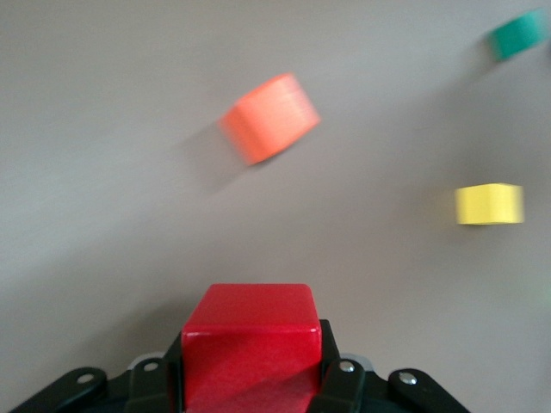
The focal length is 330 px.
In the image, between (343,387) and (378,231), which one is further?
(378,231)

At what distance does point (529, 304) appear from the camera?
500 mm

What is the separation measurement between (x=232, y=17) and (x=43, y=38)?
14.9 centimetres

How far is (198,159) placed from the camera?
27.3 cm

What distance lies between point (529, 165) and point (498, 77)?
15.0 centimetres

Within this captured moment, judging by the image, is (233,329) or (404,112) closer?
(233,329)

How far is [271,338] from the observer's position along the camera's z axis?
0.116m

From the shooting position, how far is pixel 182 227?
262 mm

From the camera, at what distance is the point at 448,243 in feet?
1.370

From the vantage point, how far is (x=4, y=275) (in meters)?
0.207

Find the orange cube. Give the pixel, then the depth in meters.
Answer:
(269, 116), 0.259 meters

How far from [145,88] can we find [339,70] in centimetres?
20.1

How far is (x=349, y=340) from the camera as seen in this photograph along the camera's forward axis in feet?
1.087

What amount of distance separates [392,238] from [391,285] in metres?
0.051

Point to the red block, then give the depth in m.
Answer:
[250, 345], 0.116 m

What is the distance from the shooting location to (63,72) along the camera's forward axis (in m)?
0.231

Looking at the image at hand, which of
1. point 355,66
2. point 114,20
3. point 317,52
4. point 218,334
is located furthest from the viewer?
point 355,66

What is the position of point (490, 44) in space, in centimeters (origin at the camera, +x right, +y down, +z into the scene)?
(32.4, -25.4, 50.5)

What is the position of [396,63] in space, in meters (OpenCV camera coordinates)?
(0.142, -0.177, 0.398)
